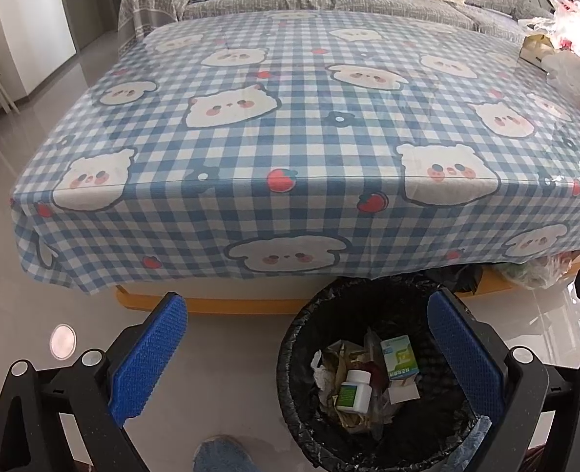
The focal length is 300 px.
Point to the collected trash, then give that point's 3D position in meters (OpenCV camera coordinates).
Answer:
(367, 385), at (0.115, 0.233, 0.412)

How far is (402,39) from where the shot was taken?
444mm

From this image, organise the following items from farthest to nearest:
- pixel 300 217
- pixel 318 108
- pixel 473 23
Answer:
1. pixel 473 23
2. pixel 318 108
3. pixel 300 217

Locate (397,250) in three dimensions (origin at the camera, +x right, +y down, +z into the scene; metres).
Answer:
(0.113, 0.017, 0.304)

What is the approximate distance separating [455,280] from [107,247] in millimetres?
516

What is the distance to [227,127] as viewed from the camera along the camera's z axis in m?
0.277

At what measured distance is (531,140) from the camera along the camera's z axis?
10.48 inches

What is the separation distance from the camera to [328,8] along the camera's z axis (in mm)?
920

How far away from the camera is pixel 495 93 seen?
333 mm

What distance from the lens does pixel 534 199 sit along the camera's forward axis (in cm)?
23.8

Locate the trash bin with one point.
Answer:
(303, 429)

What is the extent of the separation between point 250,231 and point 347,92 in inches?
7.58

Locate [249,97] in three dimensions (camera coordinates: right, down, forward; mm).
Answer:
(-47, -154, 310)

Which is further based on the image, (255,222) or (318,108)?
(318,108)

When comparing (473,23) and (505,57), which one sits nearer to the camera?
(505,57)

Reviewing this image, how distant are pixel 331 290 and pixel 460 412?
245mm

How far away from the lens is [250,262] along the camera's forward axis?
0.323 meters

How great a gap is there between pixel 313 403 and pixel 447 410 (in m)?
0.189

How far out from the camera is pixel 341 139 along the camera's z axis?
10.22 inches
